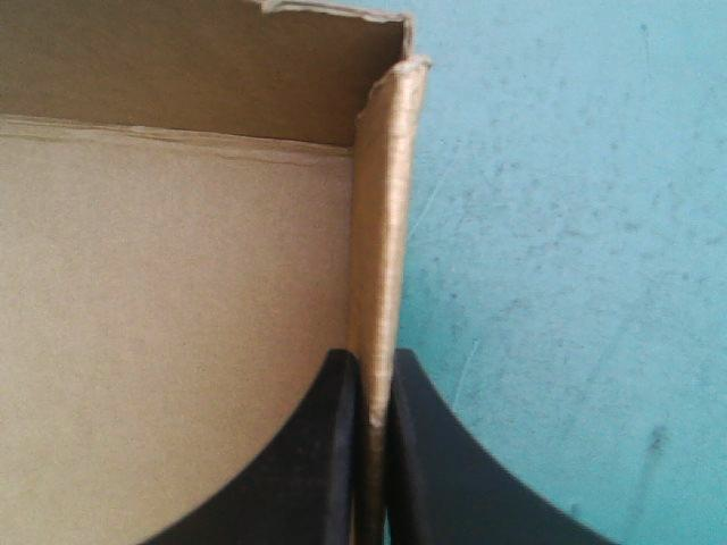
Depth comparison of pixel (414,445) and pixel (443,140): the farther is pixel (443,140).
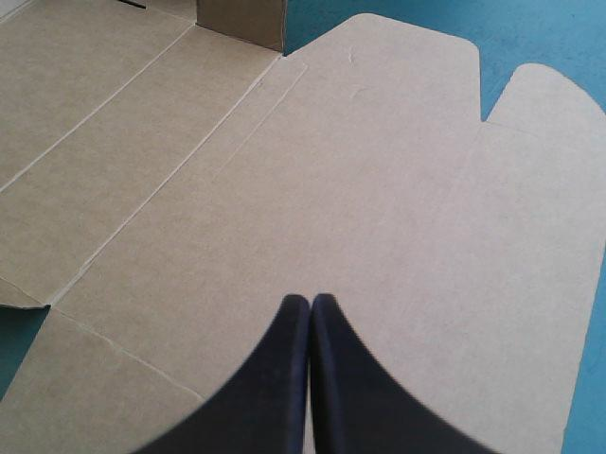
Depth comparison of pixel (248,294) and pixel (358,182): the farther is pixel (358,182).
